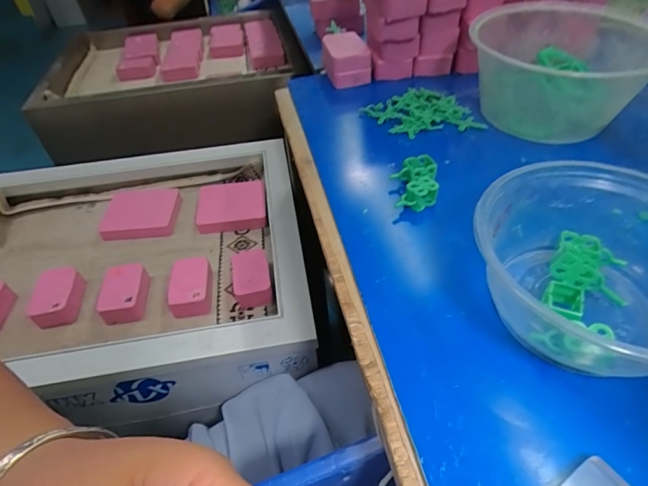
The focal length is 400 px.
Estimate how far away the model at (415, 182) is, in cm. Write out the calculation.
Edges: (418, 155), (418, 212)
True size ≈ 4.6 cm
Size in the image = 212 - 155 = 57 px
Depth = focal length · true size / size in the image = 400 · 4.6 / 57 = 32.3 cm
